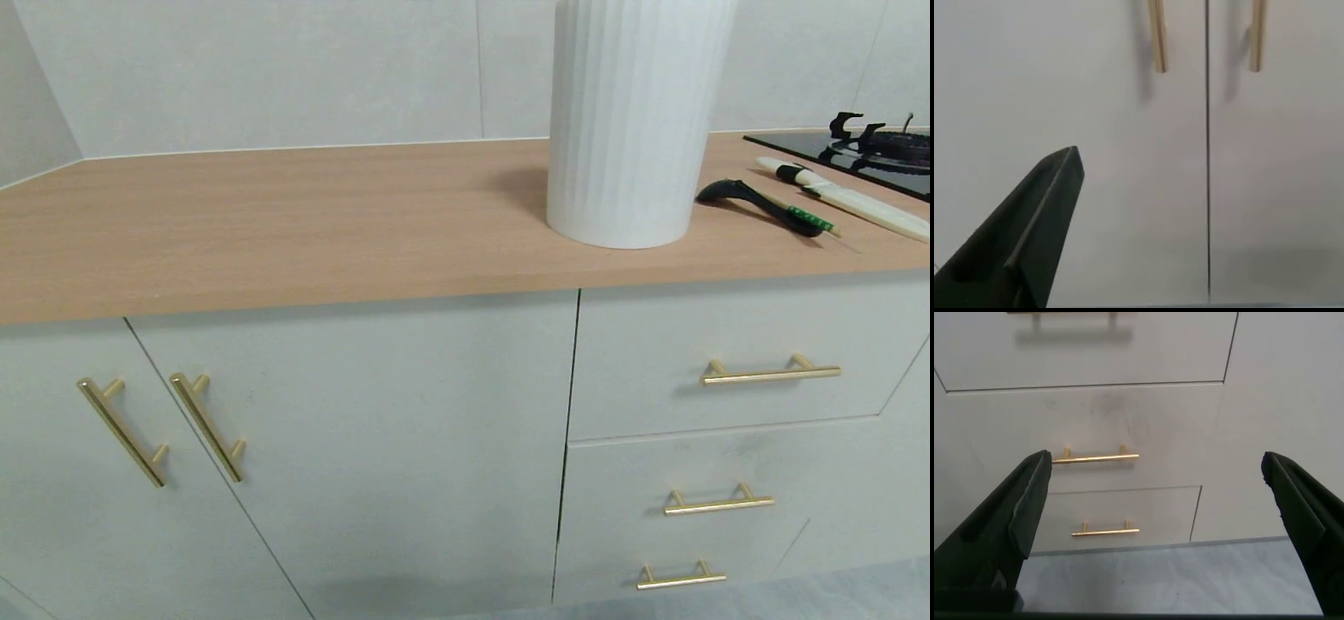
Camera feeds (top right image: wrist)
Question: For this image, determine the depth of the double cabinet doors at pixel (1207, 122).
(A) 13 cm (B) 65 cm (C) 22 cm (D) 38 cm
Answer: D

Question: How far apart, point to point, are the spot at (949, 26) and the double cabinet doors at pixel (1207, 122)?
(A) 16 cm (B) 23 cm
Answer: B

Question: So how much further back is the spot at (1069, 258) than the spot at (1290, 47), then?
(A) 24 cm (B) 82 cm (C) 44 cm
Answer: A

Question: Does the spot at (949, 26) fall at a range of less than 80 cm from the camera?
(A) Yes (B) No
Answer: A

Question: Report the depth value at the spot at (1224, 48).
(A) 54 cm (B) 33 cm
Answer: B

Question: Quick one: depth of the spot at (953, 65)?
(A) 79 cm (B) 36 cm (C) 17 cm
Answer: B

